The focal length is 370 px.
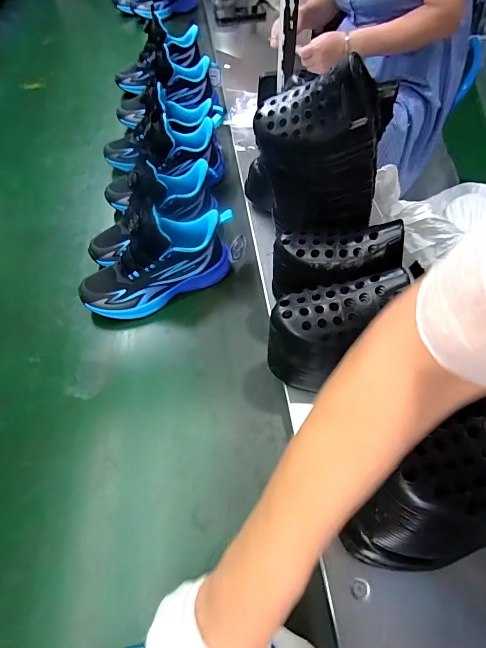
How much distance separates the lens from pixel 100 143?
2.869 ft

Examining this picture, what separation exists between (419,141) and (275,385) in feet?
2.960

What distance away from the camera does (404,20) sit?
787mm

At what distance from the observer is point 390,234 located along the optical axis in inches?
16.49

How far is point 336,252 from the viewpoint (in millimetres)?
440

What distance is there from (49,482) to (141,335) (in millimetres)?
228

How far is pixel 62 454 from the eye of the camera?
47.1 centimetres

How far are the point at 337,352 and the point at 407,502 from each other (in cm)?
17.4

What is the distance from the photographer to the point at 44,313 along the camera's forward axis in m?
0.604

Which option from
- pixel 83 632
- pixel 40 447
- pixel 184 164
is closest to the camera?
pixel 83 632

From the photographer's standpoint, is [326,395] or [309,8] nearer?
[326,395]

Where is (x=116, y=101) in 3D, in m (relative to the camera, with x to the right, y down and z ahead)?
(-0.343, -0.605, 0.997)

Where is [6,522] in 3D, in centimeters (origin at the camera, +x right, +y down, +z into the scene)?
(-27.8, 23.3, 43.1)

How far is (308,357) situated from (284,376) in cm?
5.5

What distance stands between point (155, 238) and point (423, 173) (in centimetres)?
94.1

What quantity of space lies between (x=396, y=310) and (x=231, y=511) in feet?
1.095

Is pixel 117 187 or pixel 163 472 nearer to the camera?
pixel 163 472

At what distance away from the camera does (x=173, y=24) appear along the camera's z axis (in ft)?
4.321

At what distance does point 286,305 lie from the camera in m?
0.421

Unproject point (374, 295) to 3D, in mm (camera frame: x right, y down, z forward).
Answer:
(144, -31, 401)

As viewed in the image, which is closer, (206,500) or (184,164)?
(206,500)

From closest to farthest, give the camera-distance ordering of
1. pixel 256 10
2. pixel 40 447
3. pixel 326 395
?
pixel 326 395 → pixel 40 447 → pixel 256 10

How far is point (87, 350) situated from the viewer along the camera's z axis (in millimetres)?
555
